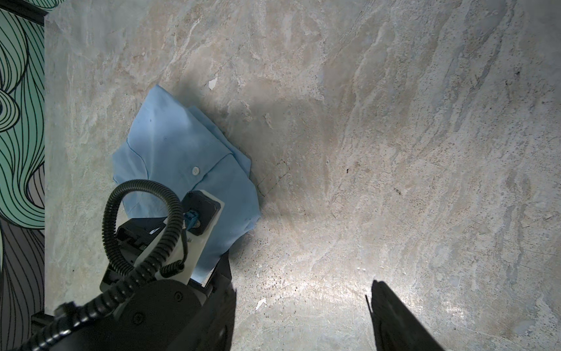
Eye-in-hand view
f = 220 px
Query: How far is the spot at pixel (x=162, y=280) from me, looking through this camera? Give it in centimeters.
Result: About 15.3 centimeters from the camera.
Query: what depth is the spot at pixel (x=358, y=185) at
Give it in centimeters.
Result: Estimated at 25.4 centimeters.
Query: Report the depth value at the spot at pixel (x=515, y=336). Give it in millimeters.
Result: That's 188 millimeters.
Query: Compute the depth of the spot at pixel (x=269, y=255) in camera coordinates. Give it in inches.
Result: 12.2 inches or so.
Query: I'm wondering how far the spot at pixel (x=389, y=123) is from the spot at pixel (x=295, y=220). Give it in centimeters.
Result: Straight line: 15.9 centimeters.
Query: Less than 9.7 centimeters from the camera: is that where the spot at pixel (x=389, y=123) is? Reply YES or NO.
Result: NO
